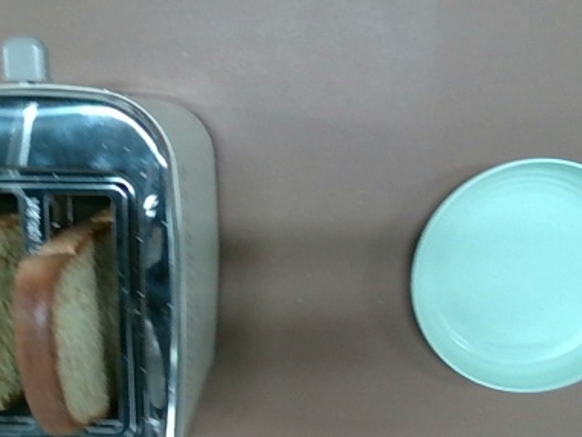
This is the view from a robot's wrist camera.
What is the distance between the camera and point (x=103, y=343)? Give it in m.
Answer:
approximately 0.342 meters
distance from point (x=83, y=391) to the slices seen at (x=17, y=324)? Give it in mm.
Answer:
approximately 57 millimeters
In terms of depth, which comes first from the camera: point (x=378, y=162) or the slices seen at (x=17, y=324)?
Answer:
the slices seen at (x=17, y=324)
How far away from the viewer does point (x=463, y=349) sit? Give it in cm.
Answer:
approximately 51.2 centimeters
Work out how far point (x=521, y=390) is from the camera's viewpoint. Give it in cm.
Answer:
approximately 50.7 centimeters
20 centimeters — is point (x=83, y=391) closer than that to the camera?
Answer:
nope
